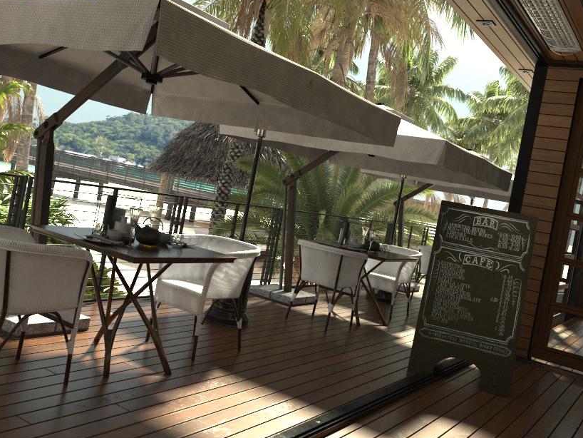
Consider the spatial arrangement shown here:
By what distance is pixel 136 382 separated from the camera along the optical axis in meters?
3.65

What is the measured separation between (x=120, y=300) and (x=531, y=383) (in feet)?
11.9

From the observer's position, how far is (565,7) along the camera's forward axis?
4769 millimetres

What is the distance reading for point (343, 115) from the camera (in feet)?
11.9

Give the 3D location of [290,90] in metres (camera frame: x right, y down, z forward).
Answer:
(-0.01, -0.64, 3.12)

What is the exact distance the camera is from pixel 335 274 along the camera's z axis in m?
5.99

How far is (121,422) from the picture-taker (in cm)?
308

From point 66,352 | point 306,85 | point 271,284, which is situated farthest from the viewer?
point 271,284

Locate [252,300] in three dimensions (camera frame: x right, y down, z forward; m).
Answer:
(-0.42, 0.87, 6.78)

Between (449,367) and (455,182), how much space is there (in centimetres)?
277

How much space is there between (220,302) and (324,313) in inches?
67.2

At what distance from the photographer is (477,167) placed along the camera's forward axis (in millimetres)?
6012

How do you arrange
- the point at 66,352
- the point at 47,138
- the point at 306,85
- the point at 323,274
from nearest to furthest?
the point at 306,85, the point at 66,352, the point at 47,138, the point at 323,274

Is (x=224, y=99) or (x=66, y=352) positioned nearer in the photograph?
(x=66, y=352)

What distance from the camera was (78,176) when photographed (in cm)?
4597

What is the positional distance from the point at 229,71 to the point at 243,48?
137 mm

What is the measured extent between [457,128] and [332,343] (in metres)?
54.4

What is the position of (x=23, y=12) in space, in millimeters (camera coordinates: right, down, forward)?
(-1183, -909, 2708)

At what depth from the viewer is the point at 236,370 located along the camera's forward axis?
4.25 metres

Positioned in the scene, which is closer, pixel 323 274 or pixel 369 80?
pixel 323 274

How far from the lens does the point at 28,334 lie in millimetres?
4069

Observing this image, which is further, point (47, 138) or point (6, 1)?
point (47, 138)

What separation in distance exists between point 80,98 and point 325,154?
338 centimetres
